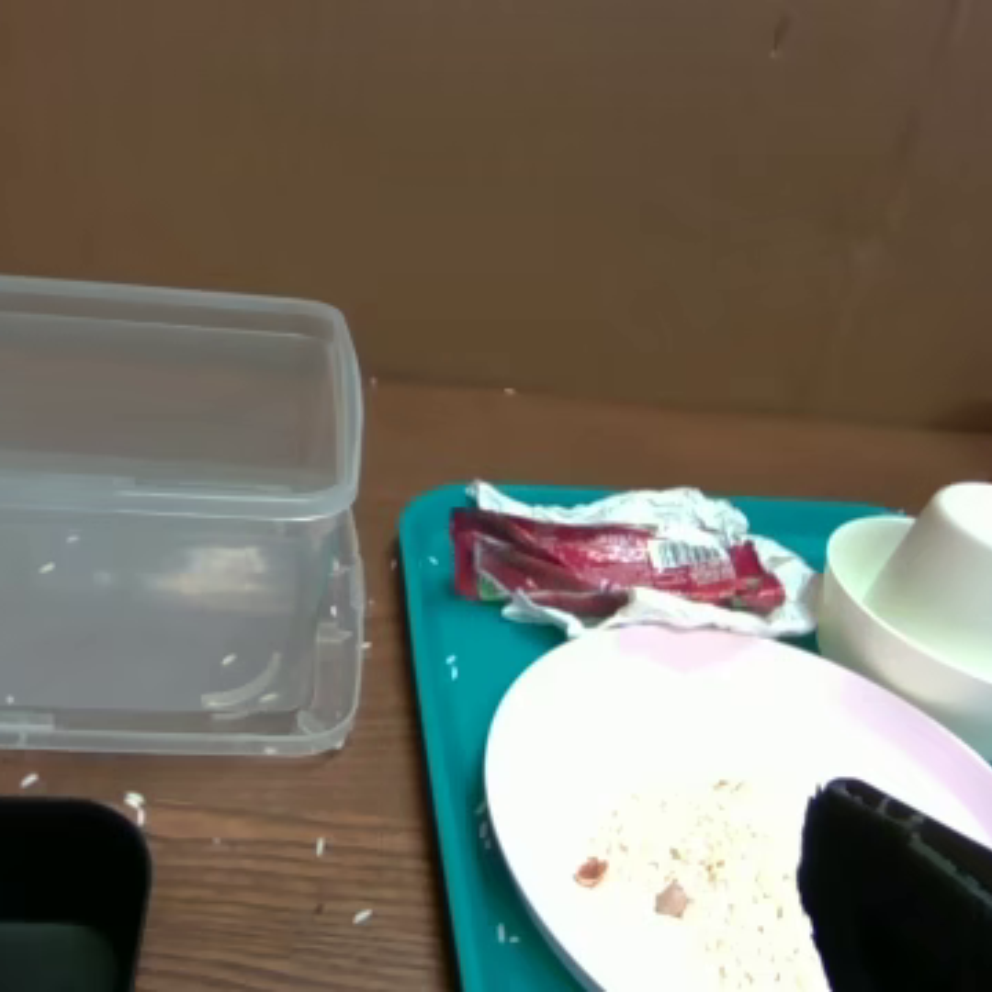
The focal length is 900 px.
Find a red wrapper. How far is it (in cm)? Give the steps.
Pixel: (577, 566)
Opposite edges: (457, 555), (783, 590)
Span in the image = √((783 − 457)² + (590 − 555)²) = 328 px
Physical span ≈ 13.5 cm
Distance from the camera = focal length × physical span ÷ span in the image = 900 × 13.5 ÷ 328 = 37.0 cm
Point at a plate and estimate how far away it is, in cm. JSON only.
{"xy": [648, 712], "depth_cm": 33.6}
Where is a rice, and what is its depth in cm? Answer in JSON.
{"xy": [693, 850], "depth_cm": 28.9}
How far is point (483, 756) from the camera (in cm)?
32.1
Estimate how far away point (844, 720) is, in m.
0.333
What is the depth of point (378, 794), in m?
0.306
